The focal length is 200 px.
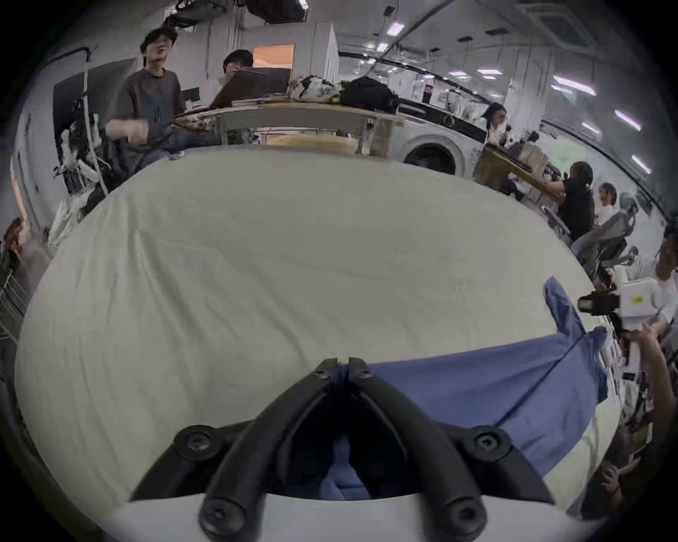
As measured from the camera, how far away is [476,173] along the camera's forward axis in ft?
3.29

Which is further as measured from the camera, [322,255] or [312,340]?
[322,255]

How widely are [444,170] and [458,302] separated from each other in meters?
1.14

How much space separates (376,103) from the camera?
27.83 inches

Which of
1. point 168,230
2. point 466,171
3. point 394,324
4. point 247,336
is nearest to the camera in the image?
point 247,336

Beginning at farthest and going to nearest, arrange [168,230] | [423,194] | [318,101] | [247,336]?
[318,101] > [423,194] > [168,230] > [247,336]

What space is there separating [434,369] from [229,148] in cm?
89.5

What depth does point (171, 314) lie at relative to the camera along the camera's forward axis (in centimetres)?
17.0

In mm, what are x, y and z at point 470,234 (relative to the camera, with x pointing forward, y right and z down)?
(379, 290, -83)

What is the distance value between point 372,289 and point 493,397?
0.617 ft

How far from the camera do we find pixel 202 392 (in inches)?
5.15

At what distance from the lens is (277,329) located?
0.19m

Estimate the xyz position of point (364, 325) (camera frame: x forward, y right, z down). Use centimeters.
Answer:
(20.5, 2.6, 5.6)

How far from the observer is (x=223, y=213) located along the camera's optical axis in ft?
0.99

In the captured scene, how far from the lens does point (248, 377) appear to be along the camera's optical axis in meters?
0.15

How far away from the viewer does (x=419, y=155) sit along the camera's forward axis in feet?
3.18

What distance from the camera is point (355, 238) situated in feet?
0.99

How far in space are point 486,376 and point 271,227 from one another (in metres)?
0.34

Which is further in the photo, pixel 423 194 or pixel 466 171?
pixel 466 171

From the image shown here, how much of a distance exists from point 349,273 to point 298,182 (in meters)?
0.28

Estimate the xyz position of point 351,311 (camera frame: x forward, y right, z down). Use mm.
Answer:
(214, 13, 43)

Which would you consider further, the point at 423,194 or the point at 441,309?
the point at 423,194

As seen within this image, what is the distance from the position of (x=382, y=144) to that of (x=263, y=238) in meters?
1.01
